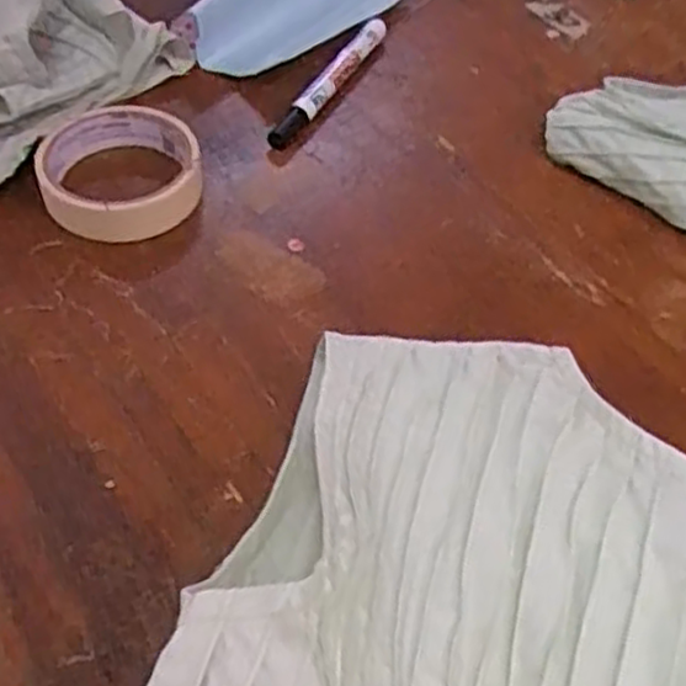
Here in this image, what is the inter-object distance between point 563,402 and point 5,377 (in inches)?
10.37

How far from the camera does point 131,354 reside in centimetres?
42.2

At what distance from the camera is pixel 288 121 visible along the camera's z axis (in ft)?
1.733

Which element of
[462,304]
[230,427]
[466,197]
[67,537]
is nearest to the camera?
[67,537]

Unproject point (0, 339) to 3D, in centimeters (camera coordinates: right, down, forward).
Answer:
(-17.0, -0.2, 42.4)

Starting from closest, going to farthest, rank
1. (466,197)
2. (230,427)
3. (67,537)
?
(67,537) < (230,427) < (466,197)

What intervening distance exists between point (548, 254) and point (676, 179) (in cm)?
8.5

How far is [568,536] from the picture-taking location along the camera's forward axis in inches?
13.90

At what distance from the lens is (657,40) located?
0.613 metres

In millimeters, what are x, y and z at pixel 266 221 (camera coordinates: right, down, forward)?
(-43, -69, 479)

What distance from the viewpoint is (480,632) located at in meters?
0.334

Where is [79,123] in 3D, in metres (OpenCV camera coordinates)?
(-0.154, -0.128, 0.496)

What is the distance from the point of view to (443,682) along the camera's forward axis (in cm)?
31.6

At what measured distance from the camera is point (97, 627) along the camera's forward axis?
339 millimetres

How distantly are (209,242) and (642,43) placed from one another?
14.17 inches

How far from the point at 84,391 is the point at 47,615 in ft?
0.359

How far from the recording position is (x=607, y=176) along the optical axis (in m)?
0.507

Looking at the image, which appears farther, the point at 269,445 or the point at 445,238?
the point at 445,238

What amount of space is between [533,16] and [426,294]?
0.288m

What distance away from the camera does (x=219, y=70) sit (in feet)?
1.909

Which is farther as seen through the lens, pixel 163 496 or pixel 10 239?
pixel 10 239

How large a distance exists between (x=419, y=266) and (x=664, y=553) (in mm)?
200

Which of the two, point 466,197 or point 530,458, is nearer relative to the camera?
point 530,458
